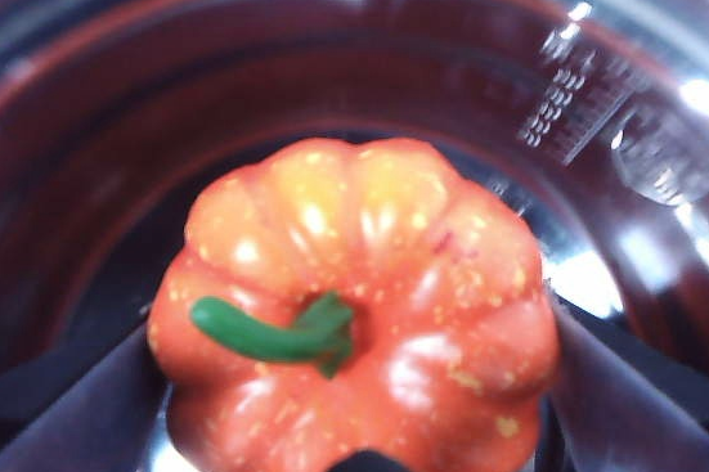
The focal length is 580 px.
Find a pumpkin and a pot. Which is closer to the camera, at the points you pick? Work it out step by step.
Pumpkin: at (360, 309), depth ≈ 10.3 cm
Pot: at (323, 26), depth ≈ 16.9 cm
Compare the depths: 10.3 < 16.9
Closer to the camera: pumpkin
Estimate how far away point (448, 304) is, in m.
0.10
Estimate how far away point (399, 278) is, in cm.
10.3
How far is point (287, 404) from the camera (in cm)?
10.2
